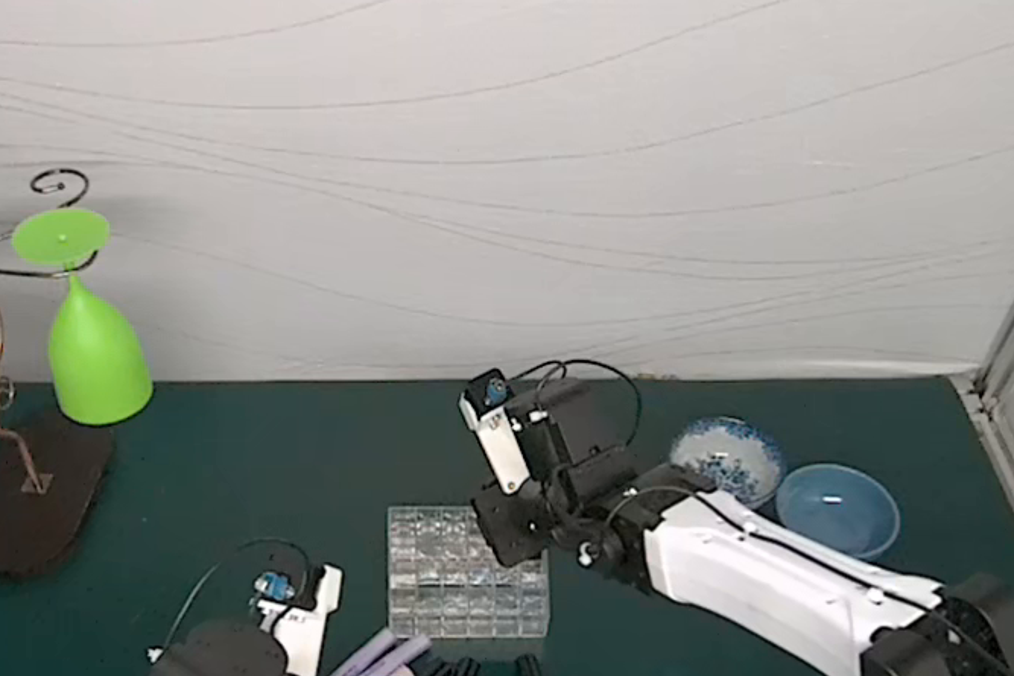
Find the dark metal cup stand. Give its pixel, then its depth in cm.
(26, 515), 110.1 cm
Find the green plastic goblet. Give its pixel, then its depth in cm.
(101, 375), 94.4 cm
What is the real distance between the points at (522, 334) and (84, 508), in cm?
49.8
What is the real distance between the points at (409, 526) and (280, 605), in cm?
40.1
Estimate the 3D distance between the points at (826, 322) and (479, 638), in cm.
53.6
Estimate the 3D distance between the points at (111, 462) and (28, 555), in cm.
13.4
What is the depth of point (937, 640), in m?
0.576
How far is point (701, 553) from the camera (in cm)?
66.6
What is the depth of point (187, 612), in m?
0.581
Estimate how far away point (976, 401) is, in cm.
126.7
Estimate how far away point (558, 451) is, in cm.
76.6
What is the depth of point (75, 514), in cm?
109.7
